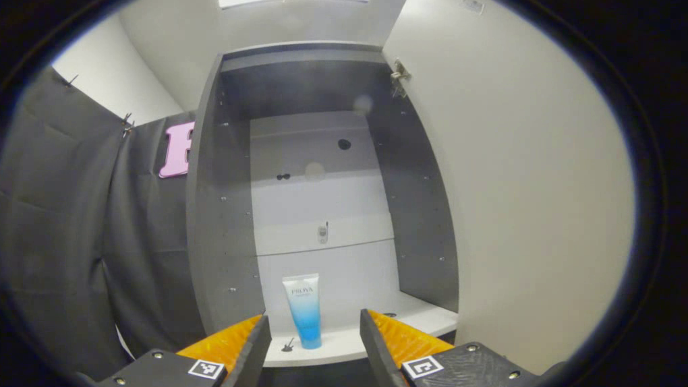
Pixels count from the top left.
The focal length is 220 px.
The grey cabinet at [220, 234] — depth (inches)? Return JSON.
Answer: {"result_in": 11.7}
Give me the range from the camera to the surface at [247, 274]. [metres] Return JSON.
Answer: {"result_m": 0.387}
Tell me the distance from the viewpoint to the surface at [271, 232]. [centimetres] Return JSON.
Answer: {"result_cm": 52.8}
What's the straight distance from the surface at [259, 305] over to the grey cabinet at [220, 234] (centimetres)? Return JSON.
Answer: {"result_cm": 25.2}
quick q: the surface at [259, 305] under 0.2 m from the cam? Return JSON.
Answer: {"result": false}
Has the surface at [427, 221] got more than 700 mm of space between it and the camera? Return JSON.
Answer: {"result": false}
